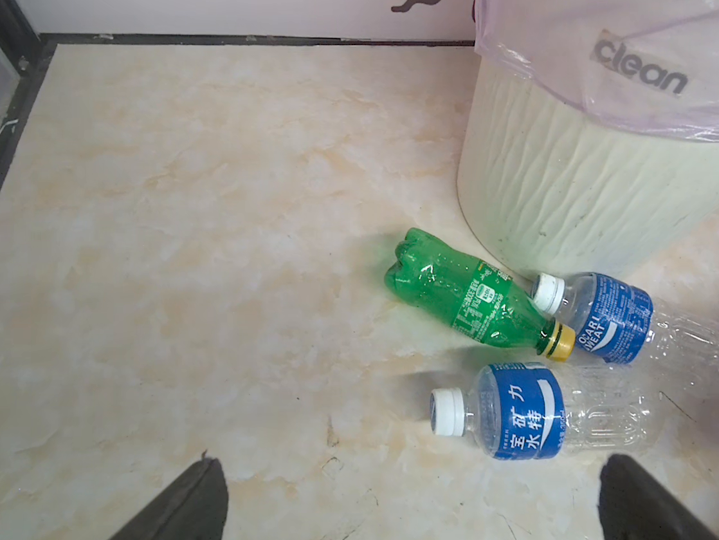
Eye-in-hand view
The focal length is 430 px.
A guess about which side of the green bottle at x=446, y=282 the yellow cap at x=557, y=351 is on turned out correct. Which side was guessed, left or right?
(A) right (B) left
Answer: (A)
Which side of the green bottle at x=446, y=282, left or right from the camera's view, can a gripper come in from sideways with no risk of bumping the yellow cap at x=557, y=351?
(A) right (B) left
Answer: (B)
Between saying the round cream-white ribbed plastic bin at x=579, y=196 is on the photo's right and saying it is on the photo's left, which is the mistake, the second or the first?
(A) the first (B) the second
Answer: (B)
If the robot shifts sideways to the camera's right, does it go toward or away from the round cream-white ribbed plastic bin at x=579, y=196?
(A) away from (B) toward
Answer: (B)
